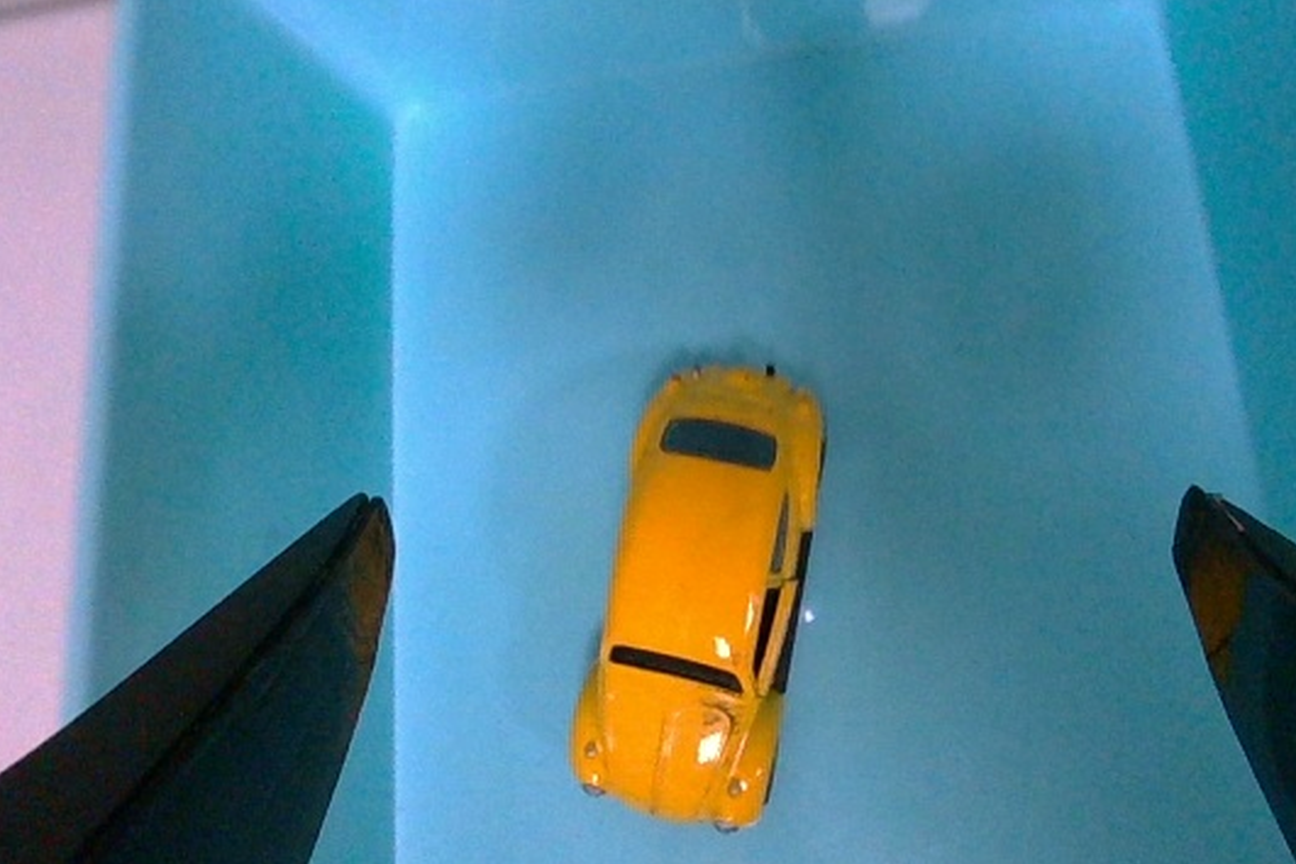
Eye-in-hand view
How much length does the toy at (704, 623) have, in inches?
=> About 3.9 in, I think.
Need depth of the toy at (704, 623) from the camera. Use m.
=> It's roughly 0.197 m from the lens.
